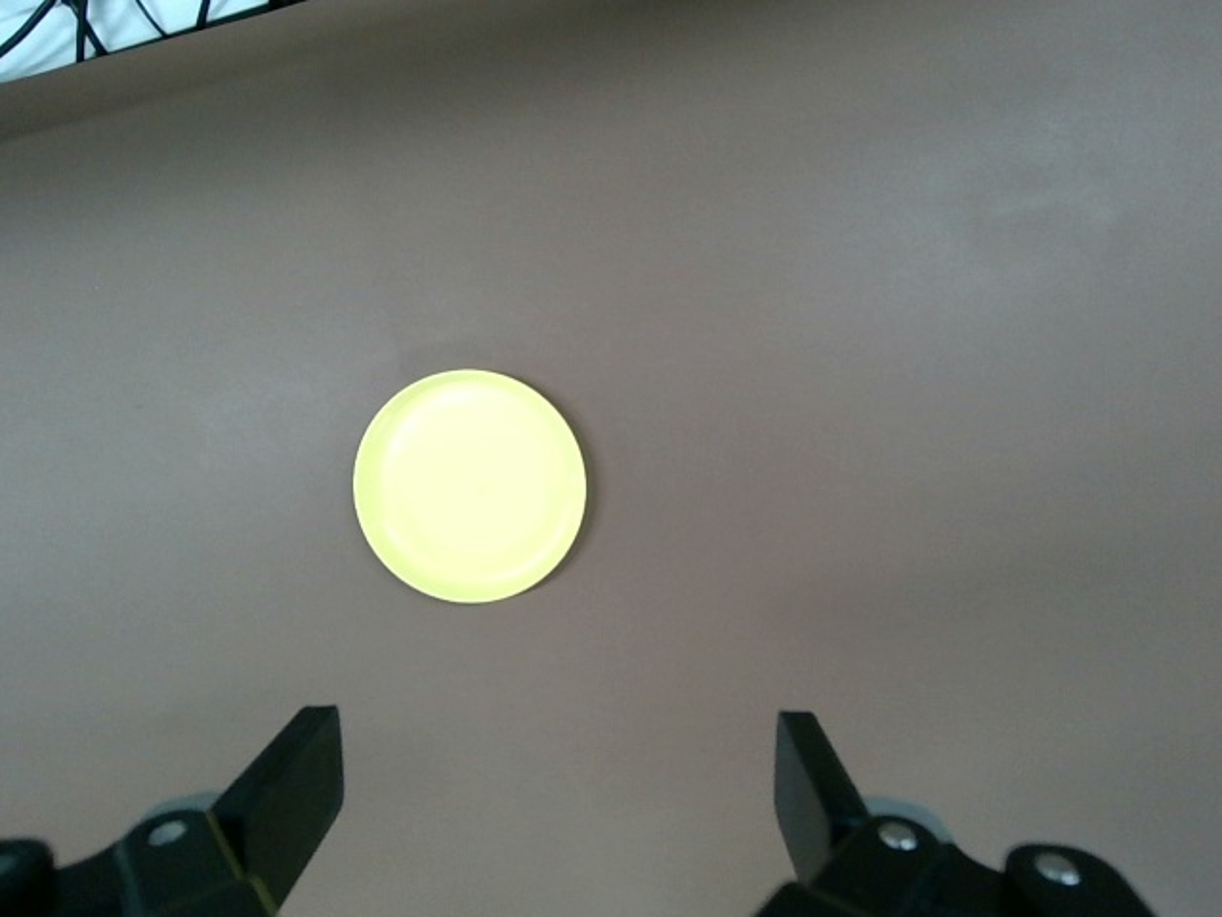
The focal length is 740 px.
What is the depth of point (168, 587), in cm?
61.0
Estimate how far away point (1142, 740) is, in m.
0.59
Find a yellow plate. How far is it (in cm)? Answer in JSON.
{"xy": [468, 478], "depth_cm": 59.2}
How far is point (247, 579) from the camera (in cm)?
60.7
